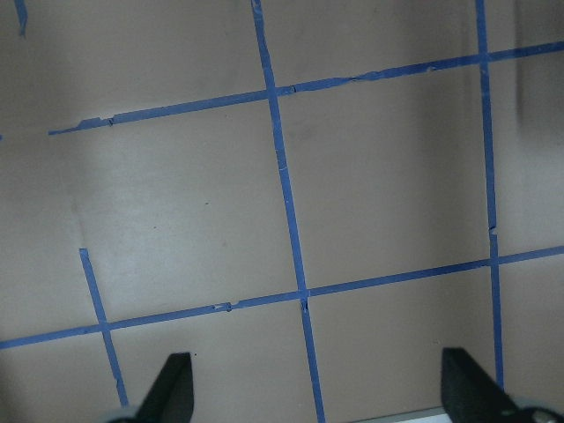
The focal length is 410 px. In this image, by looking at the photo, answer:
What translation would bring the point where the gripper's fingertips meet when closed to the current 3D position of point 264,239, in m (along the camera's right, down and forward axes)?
(-0.034, -0.025, 0.327)

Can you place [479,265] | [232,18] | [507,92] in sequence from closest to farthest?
1. [232,18]
2. [507,92]
3. [479,265]

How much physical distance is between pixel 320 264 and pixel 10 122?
384mm

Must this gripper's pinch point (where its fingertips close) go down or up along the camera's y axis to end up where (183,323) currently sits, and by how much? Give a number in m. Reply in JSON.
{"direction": "down", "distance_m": 0.081}

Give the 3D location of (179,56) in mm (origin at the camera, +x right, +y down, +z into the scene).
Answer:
(-112, -166, 441)

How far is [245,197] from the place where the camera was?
1.560 ft

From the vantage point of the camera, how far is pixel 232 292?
499mm

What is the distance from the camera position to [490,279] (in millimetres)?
510

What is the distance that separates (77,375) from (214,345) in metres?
0.178

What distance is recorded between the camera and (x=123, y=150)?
45.9cm

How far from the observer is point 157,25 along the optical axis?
43.3 centimetres

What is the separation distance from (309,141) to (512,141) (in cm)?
23.6

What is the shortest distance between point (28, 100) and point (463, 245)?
0.524m

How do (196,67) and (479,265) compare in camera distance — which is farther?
(479,265)

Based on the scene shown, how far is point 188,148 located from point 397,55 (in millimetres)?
254

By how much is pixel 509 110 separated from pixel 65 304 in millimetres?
569

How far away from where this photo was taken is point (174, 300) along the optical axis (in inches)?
19.62

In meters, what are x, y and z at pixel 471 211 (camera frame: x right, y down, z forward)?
(0.225, 0.000, 0.490)

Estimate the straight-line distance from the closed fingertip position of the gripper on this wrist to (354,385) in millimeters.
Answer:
417

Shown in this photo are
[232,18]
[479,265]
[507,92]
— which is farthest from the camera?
[479,265]

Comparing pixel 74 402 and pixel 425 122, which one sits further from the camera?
pixel 74 402

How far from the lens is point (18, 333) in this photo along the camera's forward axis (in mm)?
499

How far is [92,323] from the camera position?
0.500 meters

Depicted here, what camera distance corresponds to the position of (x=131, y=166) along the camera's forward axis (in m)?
0.463

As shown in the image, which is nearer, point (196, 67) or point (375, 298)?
point (196, 67)

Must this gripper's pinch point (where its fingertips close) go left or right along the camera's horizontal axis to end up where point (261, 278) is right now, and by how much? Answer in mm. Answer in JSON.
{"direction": "left", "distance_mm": 39}

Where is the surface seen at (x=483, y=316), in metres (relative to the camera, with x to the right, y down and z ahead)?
(0.253, 0.134, 0.520)
